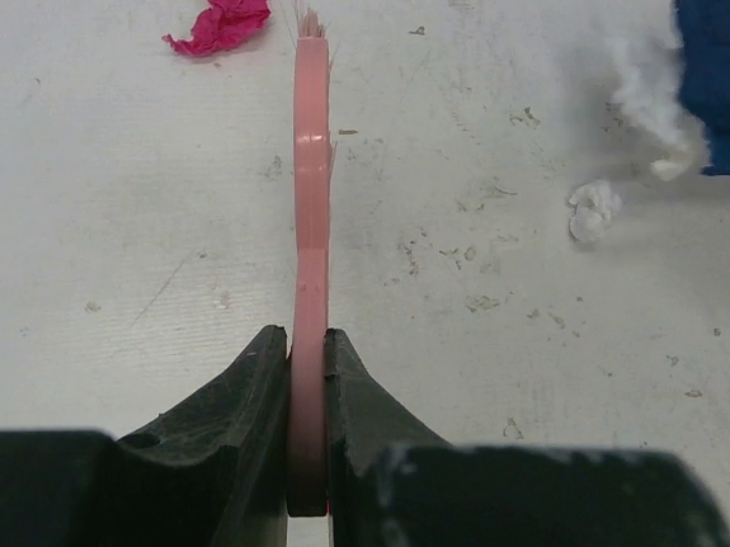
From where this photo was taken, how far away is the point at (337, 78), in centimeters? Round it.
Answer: Depth: 37 centimeters.
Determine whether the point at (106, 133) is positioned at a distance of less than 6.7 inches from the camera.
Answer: No
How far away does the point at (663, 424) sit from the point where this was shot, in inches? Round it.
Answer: 14 inches, roughly.
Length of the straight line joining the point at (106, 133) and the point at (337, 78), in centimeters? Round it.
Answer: Straight line: 16 centimeters.
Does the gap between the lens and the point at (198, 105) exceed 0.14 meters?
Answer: Yes
